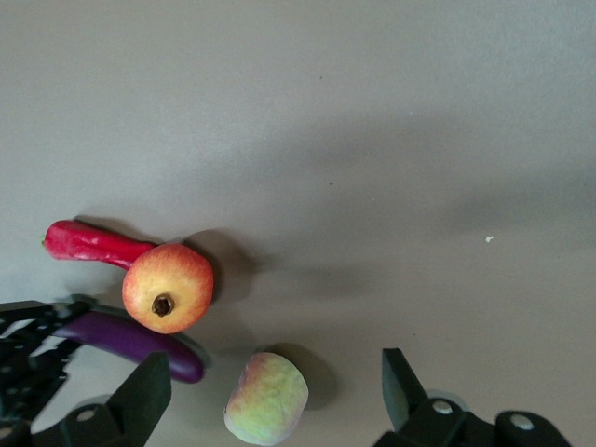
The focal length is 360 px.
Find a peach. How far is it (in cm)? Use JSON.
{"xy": [267, 399], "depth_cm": 30.8}
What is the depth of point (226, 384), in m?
0.40
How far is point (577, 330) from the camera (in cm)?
25.1
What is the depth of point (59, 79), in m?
0.34
